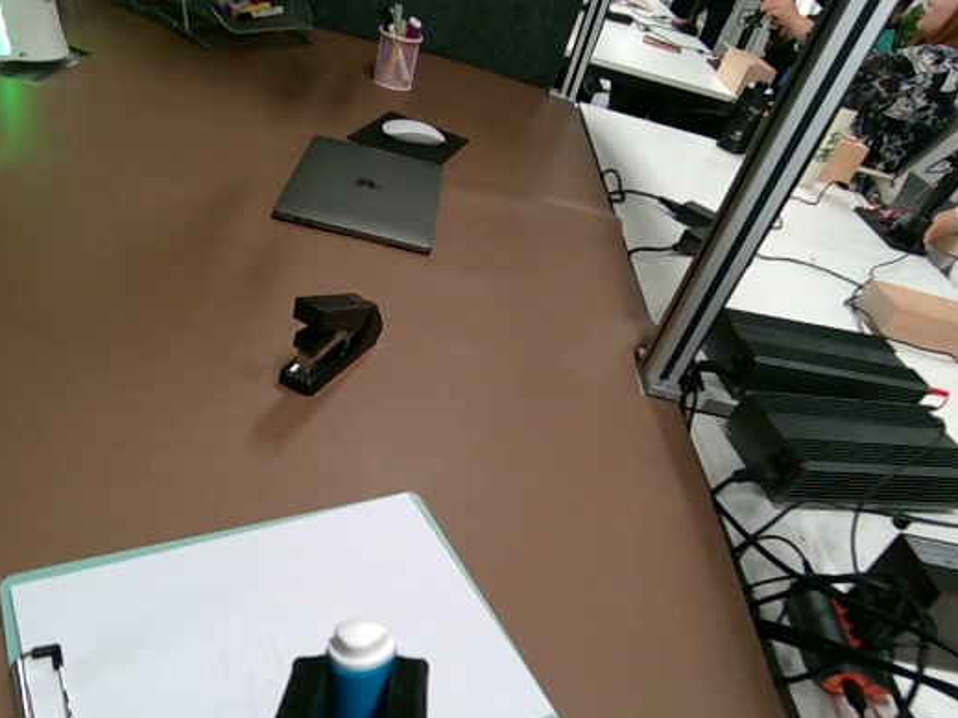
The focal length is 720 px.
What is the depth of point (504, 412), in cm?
71.6
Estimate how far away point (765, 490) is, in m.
0.716
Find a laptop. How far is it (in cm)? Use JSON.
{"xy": [351, 189], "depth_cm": 101.7}
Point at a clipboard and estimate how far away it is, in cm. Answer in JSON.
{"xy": [161, 646], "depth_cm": 44.7}
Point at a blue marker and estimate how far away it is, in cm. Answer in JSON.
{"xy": [362, 654], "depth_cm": 14.7}
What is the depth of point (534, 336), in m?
0.843
